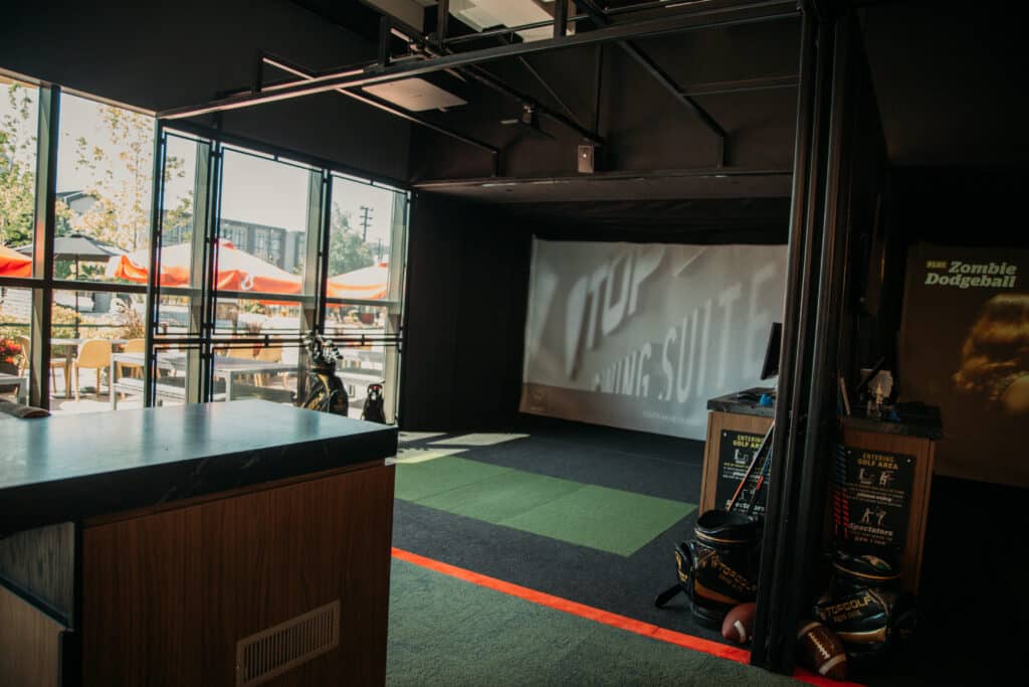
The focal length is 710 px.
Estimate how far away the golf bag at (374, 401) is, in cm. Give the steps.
Endpoints: (374, 383), (373, 422)
True size ≈ 32.8 cm
Apparent size = sqrt((374 - 373)^2 + (422 - 383)^2) = 39 px
Depth = focal length * true size / apparent size = 710 * 32.8 / 39 = 597.1 cm
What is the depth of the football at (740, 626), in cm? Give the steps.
Endpoints: (741, 603), (741, 644)
True size ≈ 17.4 cm
Apparent size = 644 - 603 = 41 px
Depth = focal length * true size / apparent size = 710 * 17.4 / 41 = 301.3 cm
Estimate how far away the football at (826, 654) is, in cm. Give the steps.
Endpoints: (810, 621), (837, 680)
True size ≈ 25.9 cm
Apparent size = sqrt((837 - 810)^2 + (680 - 621)^2) = 65 px
Depth = focal length * true size / apparent size = 710 * 25.9 / 65 = 282.9 cm
